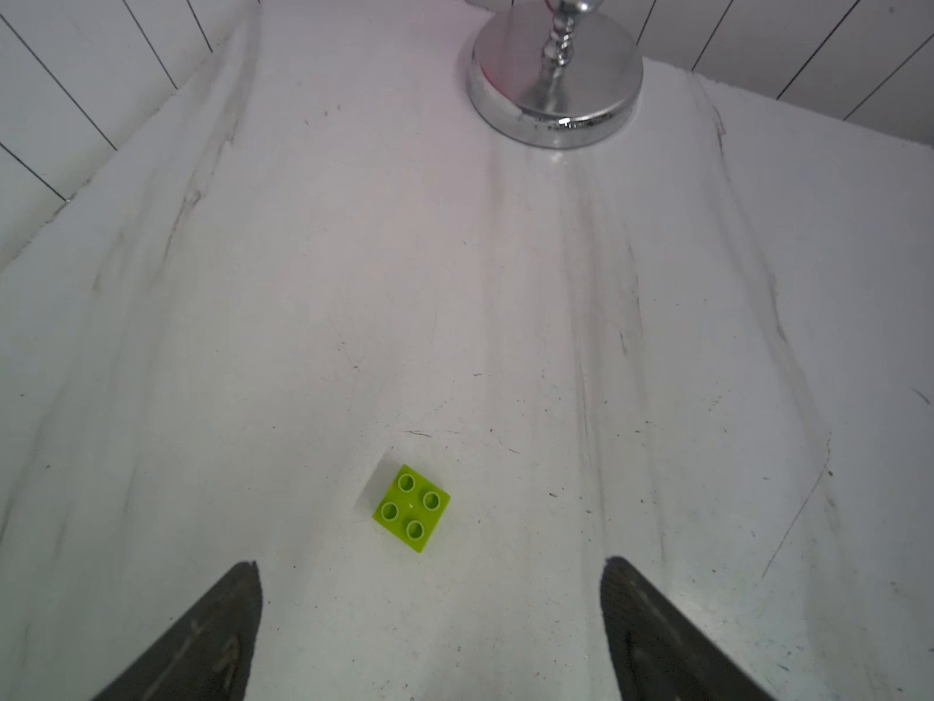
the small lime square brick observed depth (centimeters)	20.8
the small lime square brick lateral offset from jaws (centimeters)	left by 0.5
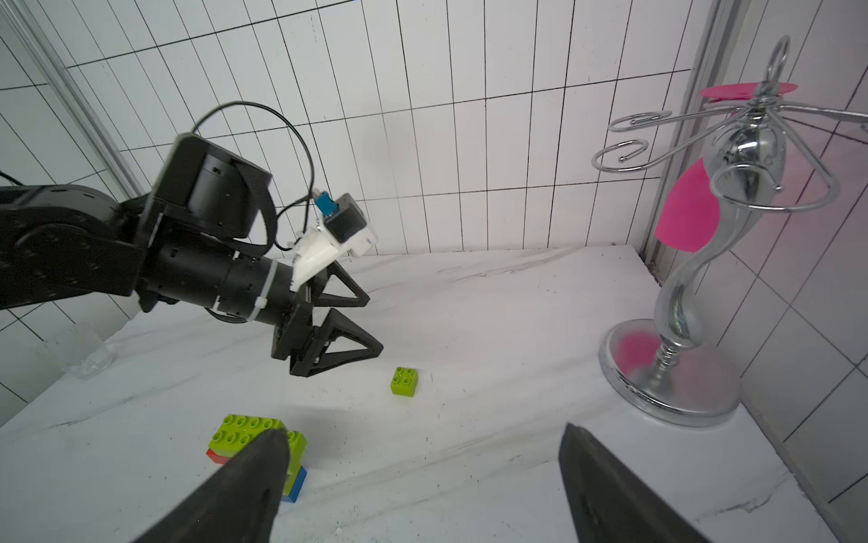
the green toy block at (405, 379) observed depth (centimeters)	43.7
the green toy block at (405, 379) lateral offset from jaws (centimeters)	left by 2.8
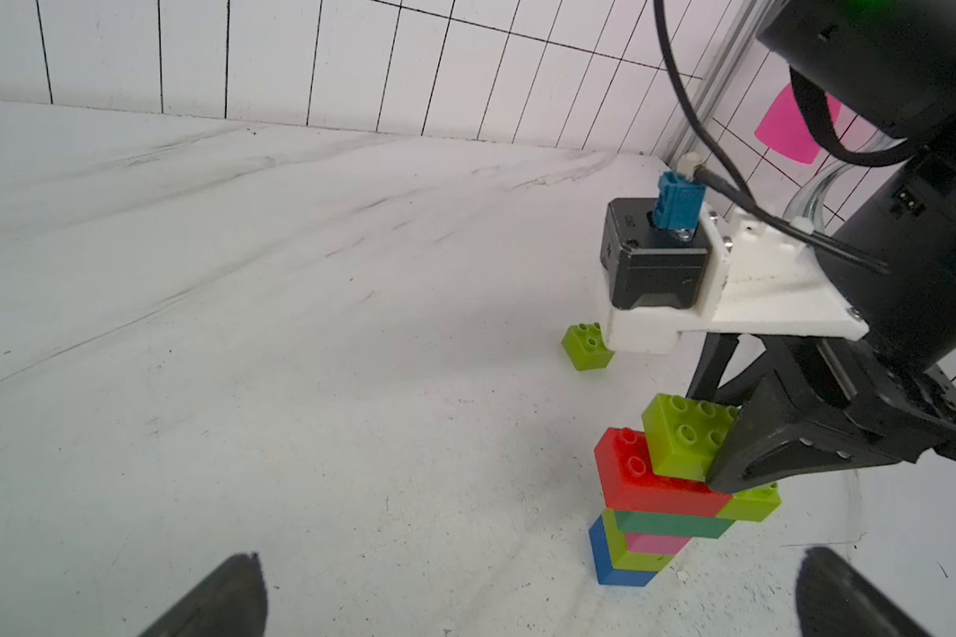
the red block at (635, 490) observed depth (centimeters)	24.9
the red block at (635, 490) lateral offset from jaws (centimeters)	right by 5.5
